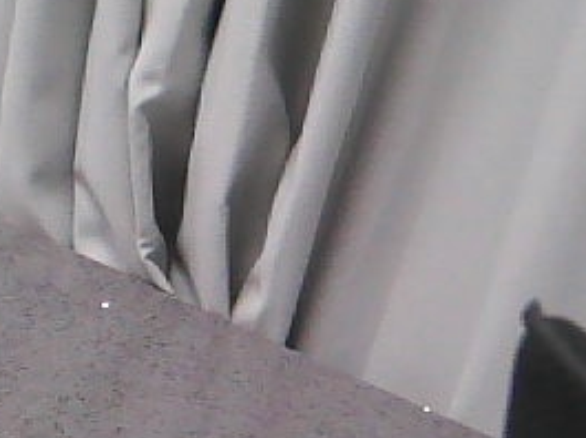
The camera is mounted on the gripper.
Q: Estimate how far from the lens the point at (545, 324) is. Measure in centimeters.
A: 11.3 centimeters
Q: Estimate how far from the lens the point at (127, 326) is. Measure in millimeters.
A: 693 millimeters
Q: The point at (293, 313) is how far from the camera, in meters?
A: 0.729 meters
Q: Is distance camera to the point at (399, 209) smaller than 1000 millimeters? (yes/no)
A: yes
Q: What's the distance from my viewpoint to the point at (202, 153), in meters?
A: 0.698 meters
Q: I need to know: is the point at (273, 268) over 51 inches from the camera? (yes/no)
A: no
